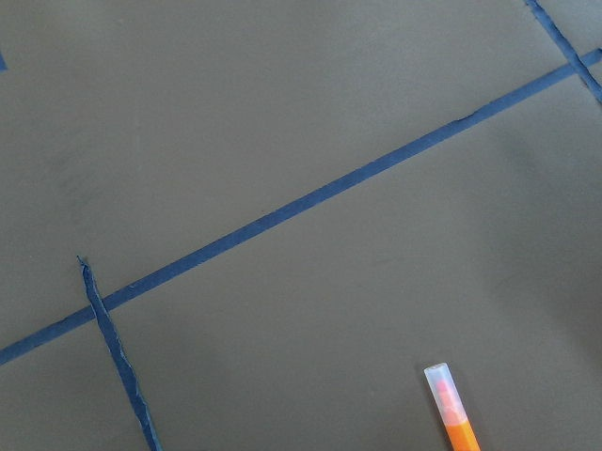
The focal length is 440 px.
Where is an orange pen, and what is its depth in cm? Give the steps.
Location: (454, 413)
Opposite edges: (440, 414), (462, 405)
Apparent size = sqrt((462 - 440)**2 + (414 - 405)**2) = 24 px
Real size ~ 1.6 cm
Distance from the camera = focal length * real size / apparent size = 440 * 1.6 / 24 = 29.3 cm
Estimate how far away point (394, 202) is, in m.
0.317
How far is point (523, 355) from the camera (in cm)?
29.4
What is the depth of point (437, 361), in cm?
29.4
